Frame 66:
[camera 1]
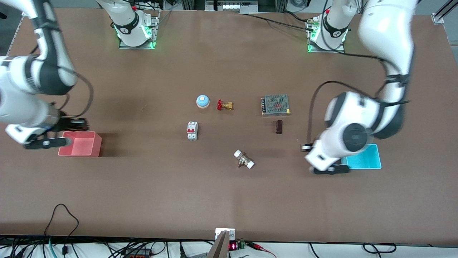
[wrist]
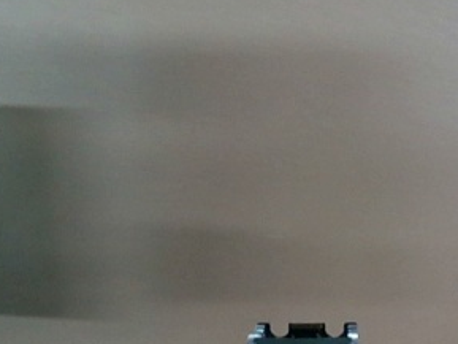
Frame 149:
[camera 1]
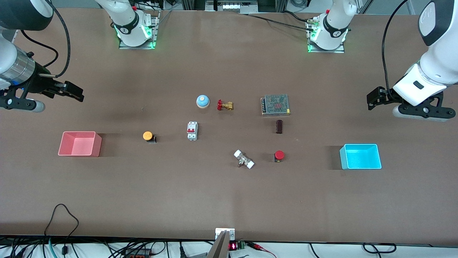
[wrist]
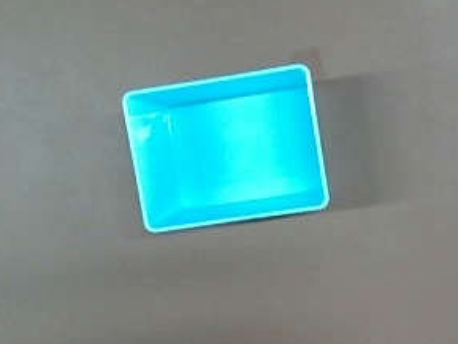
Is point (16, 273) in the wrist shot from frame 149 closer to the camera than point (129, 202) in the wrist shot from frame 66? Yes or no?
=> No
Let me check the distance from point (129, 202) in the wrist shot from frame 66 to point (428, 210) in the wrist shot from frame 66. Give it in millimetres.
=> 148 mm
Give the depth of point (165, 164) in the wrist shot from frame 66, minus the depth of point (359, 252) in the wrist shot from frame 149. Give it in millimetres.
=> -208 mm
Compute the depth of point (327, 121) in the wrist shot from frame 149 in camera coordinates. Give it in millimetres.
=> 518 mm
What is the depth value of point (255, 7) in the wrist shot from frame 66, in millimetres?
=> 283 mm
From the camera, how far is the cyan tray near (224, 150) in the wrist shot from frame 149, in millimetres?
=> 539 mm
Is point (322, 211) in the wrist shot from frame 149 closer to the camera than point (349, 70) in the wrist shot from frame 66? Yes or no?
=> No
